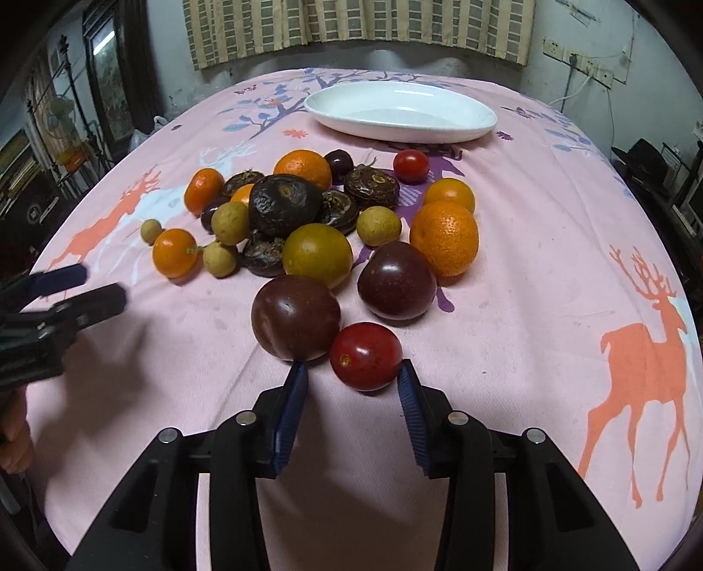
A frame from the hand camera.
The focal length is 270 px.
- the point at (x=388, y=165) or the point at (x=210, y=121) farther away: the point at (x=210, y=121)
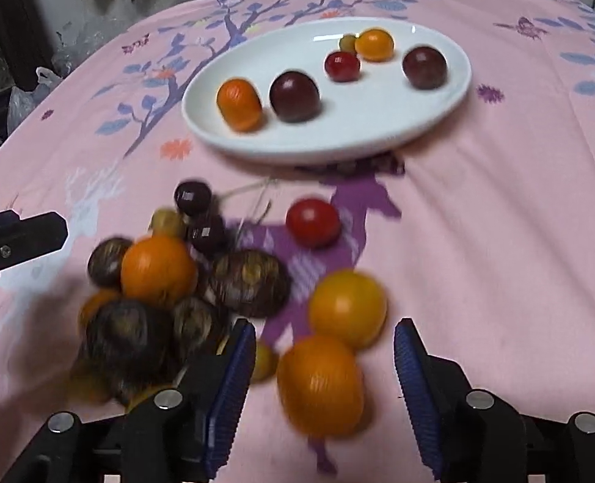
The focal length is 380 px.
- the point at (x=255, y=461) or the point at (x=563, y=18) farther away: the point at (x=563, y=18)
